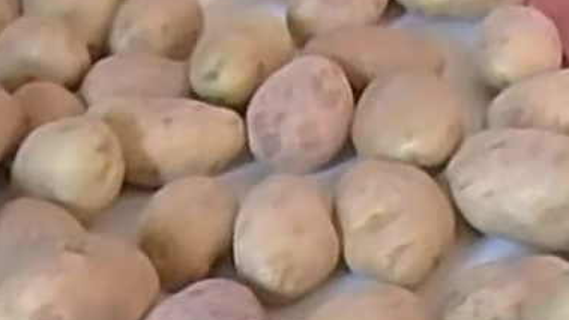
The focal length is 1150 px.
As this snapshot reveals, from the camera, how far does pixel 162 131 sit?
614mm

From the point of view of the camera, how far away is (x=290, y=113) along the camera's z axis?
24.46 inches

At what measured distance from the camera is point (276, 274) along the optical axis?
54.7 centimetres

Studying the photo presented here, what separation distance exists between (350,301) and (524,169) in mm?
116

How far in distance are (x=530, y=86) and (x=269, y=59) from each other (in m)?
0.149

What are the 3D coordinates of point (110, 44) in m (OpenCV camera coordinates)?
(-0.102, -0.068, 0.693)

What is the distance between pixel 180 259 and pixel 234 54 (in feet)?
0.452

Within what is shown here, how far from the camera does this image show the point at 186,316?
20.38 inches

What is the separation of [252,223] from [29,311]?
0.381ft

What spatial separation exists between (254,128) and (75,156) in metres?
0.103

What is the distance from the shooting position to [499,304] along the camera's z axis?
51.9 centimetres

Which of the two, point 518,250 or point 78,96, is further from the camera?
point 78,96

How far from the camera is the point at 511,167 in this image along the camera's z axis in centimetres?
56.4

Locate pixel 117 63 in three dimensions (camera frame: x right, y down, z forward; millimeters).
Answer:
(-92, -54, 652)

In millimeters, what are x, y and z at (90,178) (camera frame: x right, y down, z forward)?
(-96, 9, 584)

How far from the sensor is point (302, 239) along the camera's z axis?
552 millimetres

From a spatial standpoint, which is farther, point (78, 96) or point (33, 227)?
point (78, 96)

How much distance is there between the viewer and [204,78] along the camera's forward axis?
2.143 feet

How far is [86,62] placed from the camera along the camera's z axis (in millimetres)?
673
